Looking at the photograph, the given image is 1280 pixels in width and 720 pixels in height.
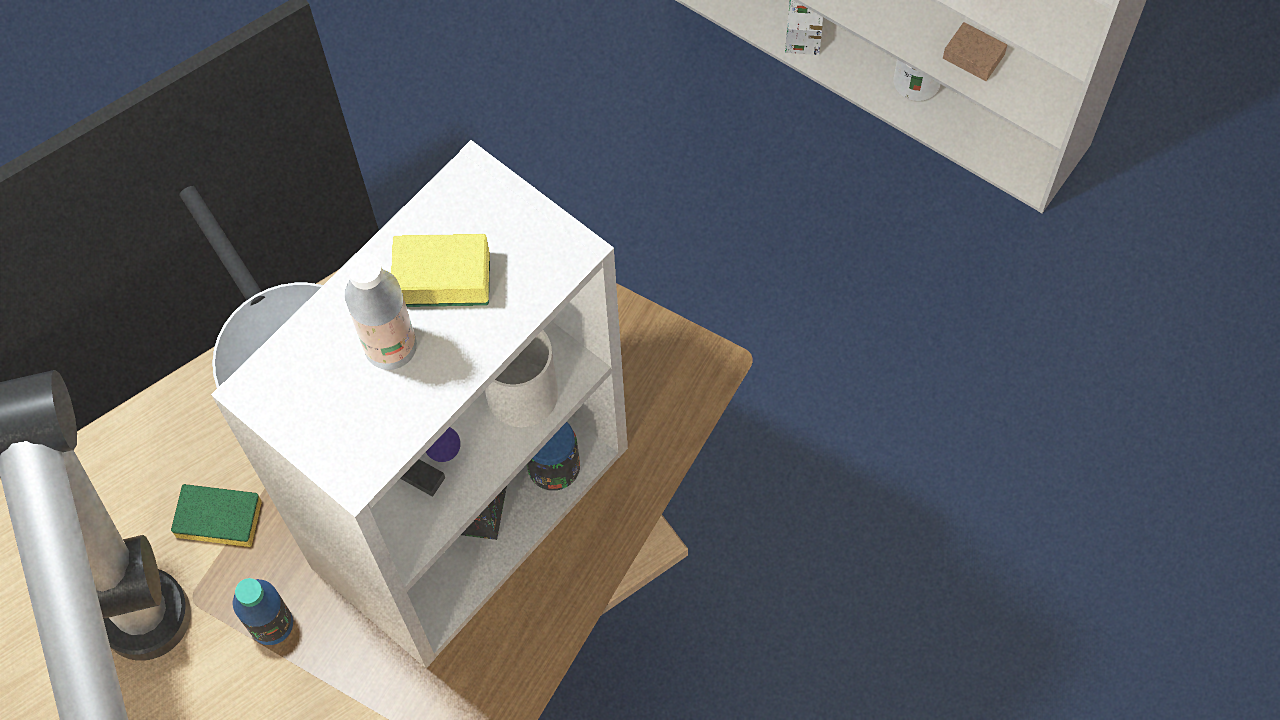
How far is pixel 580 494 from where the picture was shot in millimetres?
2320

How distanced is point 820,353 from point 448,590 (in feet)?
3.765

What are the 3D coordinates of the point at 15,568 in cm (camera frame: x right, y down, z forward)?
(-76.5, 25.5, 231.2)

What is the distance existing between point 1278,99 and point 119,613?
7.568 feet

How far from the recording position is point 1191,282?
328.3 cm

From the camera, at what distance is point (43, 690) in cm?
224.9

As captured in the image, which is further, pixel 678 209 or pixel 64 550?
pixel 678 209

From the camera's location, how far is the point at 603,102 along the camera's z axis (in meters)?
3.457

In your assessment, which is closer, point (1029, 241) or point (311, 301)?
point (311, 301)

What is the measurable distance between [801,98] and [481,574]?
1469 millimetres

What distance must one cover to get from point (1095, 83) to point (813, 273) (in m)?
0.589

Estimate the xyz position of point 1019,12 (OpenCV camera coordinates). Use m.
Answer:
(0.607, -0.556, 3.019)

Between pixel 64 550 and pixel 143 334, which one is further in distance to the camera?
pixel 143 334

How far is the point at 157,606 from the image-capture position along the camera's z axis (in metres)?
2.219

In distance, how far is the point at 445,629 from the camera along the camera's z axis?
7.387 feet

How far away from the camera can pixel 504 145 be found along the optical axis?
3424 mm

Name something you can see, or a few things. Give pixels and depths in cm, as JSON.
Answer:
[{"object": "ball", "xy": [445, 446], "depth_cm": 202.7}]

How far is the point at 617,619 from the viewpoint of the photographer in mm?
3055
